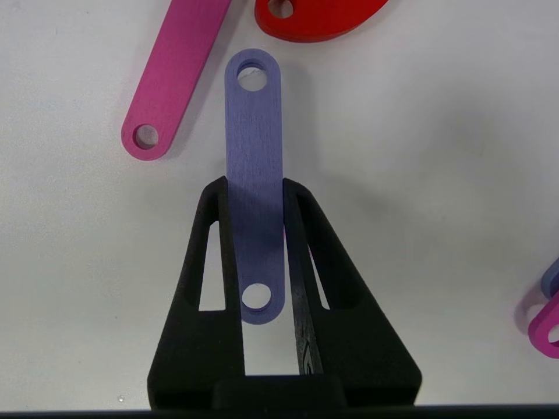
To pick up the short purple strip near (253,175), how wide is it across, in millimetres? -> 17 mm
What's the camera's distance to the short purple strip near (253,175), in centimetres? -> 11.7 cm
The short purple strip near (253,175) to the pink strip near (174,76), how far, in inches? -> 1.8 in
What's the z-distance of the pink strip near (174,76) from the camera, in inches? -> 5.1 in
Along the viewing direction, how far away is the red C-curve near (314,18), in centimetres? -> 12.9 cm
